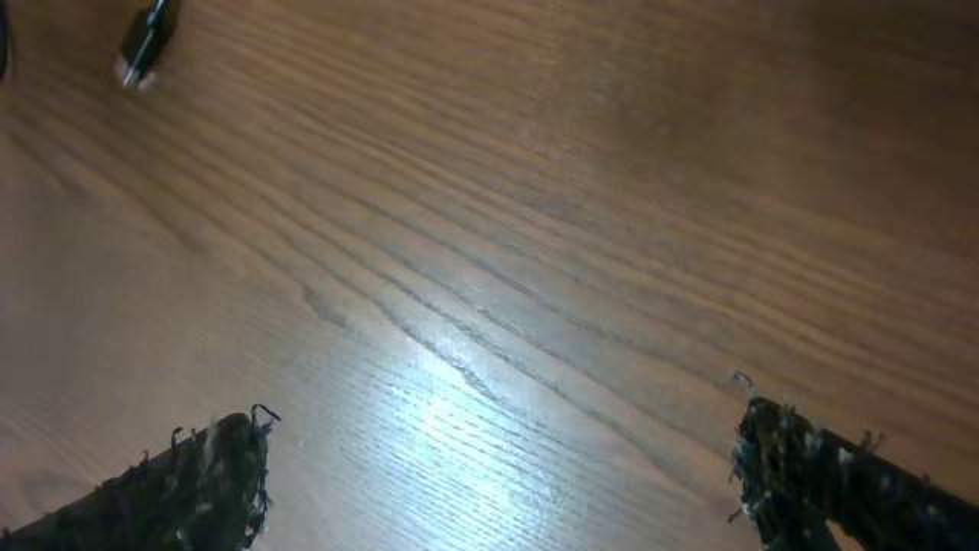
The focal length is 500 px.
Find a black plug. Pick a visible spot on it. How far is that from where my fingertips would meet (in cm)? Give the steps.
Where the fingertips would meet: pixel (483, 455), depth ≈ 9.5 cm
Black plug: pixel (155, 23), depth ≈ 24.2 cm
Ahead = object depth − fingertip depth = 24.2 − 9.5 = 14.7 cm
Right of the fingertips ≈ -16.2 cm
Down from the fingertips ≈ -15.8 cm
Straight-line distance = √(ahead² + right² + down²) = √(14.7² + (-16.2)² + (-15.8)²) = 27.0 cm
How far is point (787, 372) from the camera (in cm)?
19.5
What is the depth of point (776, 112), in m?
0.181
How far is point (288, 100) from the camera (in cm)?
23.6
